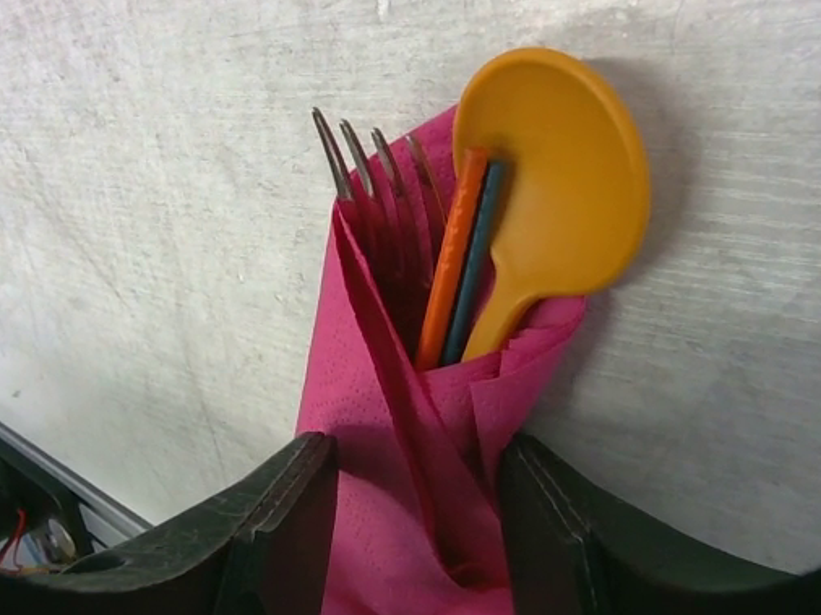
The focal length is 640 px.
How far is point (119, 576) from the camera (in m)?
0.06
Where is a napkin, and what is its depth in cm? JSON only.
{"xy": [424, 437], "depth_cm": 13.8}
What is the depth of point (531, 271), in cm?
11.8
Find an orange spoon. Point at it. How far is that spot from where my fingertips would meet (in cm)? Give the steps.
Where the fingertips would meet: at (406, 438), depth ≈ 14.9 cm
Orange spoon: at (539, 107), depth ≈ 10.4 cm
Forward = object depth - fingertip depth = 10.4 - 14.9 = -4.5 cm
Right of the fingertips ≈ 2.3 cm
Down from the fingertips ≈ -6.0 cm
Straight-line distance = √(forward² + right² + down²) = √((-4.5)² + 2.3² + (-6.0)²) = 7.8 cm
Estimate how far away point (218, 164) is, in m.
0.18
